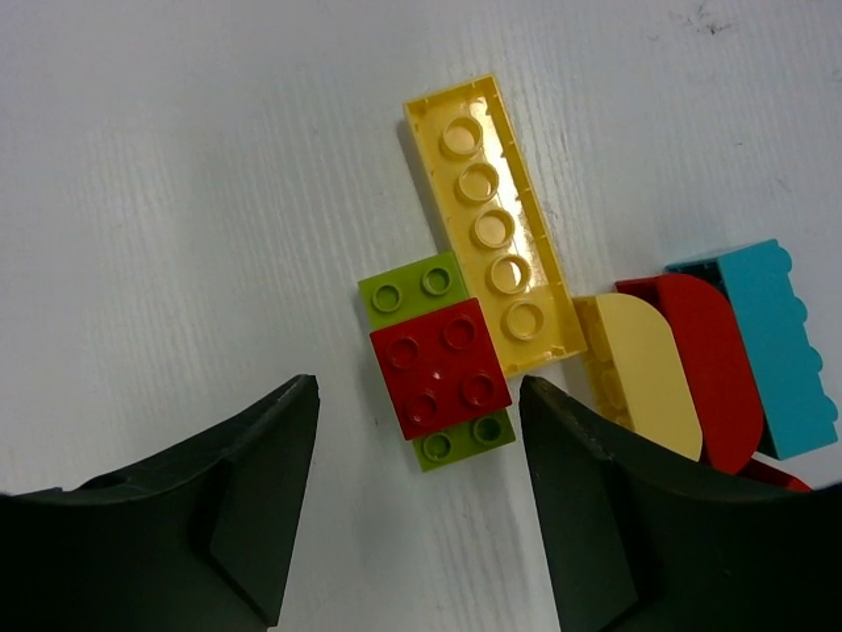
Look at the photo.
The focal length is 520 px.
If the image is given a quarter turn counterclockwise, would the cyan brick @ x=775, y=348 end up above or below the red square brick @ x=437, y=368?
above

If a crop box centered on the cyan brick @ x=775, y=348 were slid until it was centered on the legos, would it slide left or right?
left

